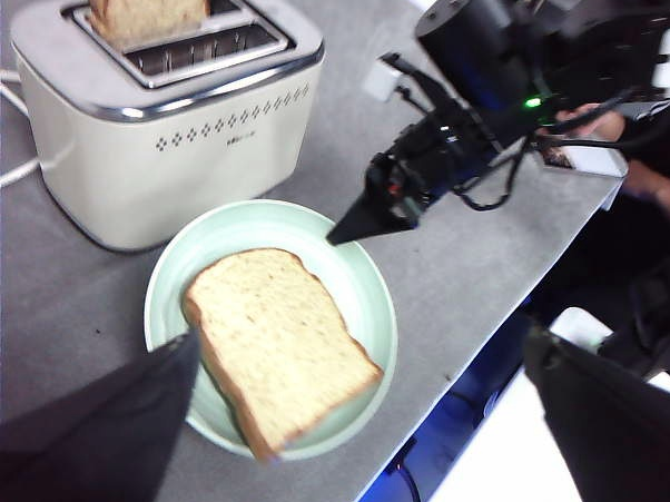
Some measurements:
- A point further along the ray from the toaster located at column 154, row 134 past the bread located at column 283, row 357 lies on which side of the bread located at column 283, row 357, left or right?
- right
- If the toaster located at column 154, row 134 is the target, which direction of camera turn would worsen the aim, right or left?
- right
